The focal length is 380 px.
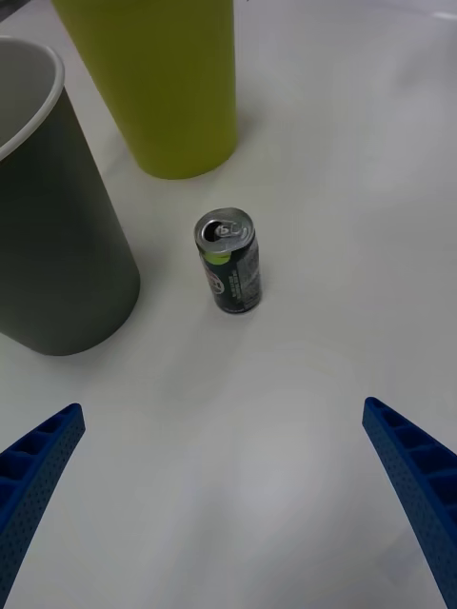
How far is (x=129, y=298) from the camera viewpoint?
0.407m

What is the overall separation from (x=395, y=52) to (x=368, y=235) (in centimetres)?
39.5

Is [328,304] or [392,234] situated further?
[392,234]

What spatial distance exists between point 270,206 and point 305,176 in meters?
0.068

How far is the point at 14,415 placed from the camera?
14.75 inches

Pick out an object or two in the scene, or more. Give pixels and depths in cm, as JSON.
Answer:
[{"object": "gray bin", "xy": [53, 238], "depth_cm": 27.3}, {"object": "green bin", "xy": [157, 82], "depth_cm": 39.6}, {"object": "small silver can", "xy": [228, 263], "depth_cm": 31.9}]

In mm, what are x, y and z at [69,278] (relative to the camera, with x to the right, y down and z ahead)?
(-131, -23, 309)

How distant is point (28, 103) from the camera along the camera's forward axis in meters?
0.320

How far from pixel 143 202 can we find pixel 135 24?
20.5 cm

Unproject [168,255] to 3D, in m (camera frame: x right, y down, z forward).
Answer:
(-0.071, -0.062, 0.452)

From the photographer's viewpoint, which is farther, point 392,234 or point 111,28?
point 392,234

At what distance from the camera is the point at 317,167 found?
49.1 cm

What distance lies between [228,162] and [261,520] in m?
0.437

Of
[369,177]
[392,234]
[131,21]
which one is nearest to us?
[131,21]

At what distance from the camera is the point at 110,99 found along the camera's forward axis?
1.425 ft

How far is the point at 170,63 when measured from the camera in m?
0.380

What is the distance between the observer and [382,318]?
0.370 m

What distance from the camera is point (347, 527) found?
0.940 feet
